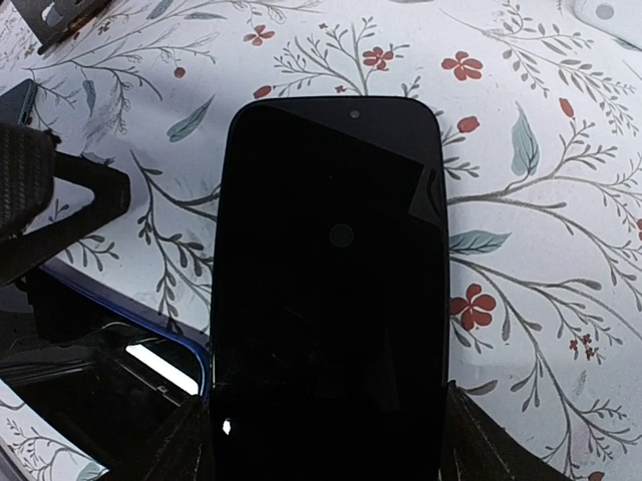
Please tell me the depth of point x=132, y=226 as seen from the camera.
0.128 metres.
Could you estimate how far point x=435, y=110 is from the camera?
0.118 metres.
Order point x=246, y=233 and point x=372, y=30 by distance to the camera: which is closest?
Point x=246, y=233.
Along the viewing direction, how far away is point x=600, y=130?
0.106 metres.
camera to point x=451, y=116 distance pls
0.117 metres.
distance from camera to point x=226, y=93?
0.134 metres.
